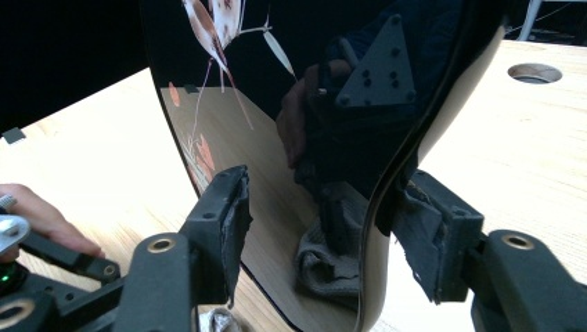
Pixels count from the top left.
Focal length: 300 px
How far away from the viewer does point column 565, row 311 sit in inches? 2.0
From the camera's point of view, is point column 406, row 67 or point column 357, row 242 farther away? point column 357, row 242
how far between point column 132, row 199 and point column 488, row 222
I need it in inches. 11.9
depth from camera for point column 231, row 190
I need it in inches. 3.4
